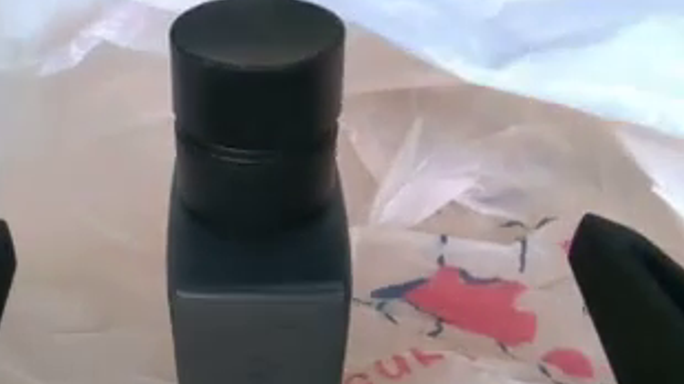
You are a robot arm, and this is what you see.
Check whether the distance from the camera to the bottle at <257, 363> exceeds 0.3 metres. no
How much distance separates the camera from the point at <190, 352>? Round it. 0.13 metres
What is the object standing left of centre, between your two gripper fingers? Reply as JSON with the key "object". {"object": "bottle"}
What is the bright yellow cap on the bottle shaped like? The cap is black, and it's cylindrical.
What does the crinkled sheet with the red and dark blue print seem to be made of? It seems to be made of thin plastic, like a carrier bag.
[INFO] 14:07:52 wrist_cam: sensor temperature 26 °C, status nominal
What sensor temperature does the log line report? 26 °C
